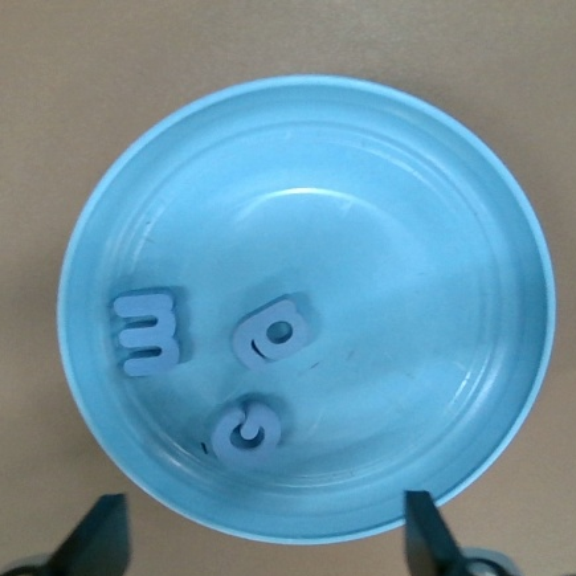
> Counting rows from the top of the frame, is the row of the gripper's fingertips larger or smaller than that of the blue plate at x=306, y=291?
Larger.
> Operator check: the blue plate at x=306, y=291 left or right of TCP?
Right.
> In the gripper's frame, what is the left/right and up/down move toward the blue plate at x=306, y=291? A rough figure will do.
Right: 1 cm, up: 6 cm.
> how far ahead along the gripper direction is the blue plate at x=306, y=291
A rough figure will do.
~6 cm.
